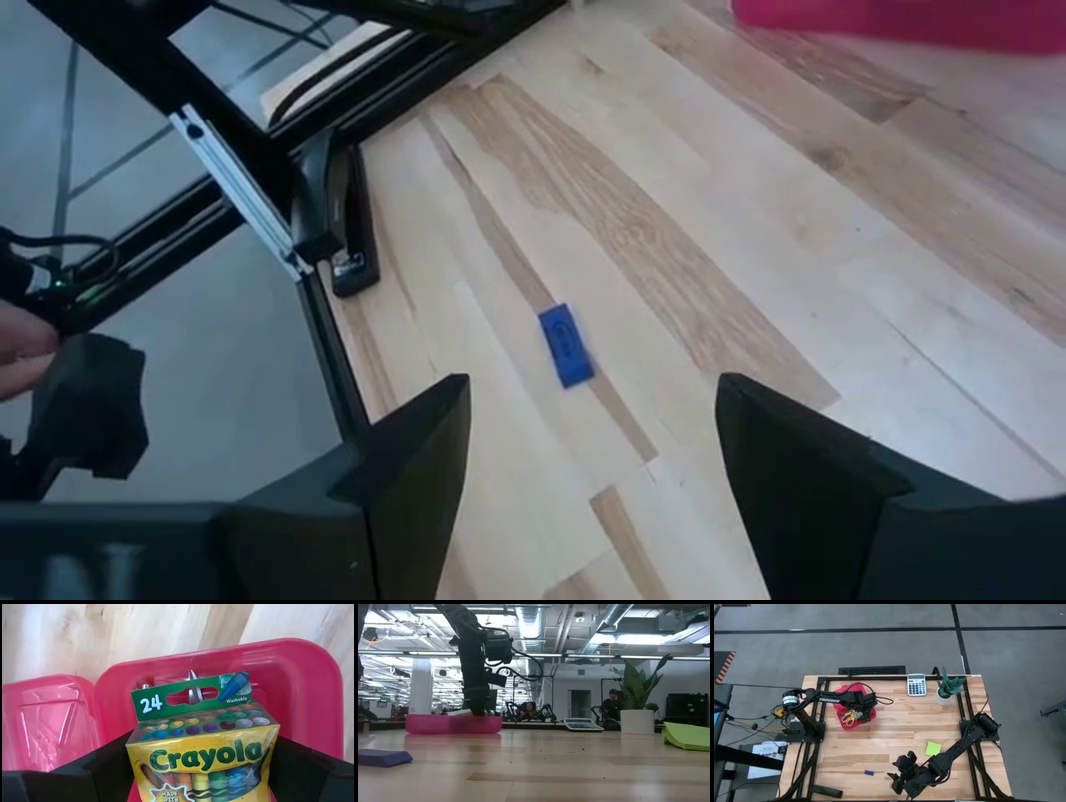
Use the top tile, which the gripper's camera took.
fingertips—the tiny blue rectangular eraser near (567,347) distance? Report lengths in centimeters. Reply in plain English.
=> From the end effector fingertips to the tiny blue rectangular eraser near (567,347) it is 20.9 centimeters.
